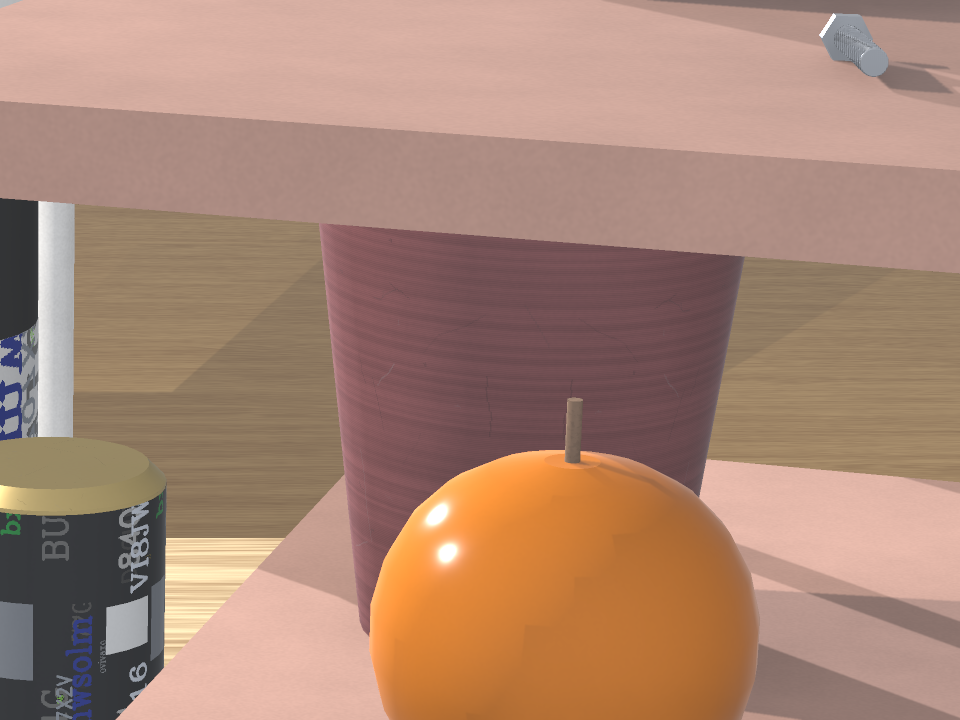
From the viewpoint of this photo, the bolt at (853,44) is 43.2 cm away.
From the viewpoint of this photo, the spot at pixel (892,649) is 60.5 cm away.
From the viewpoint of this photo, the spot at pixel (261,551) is 113.1 cm away.
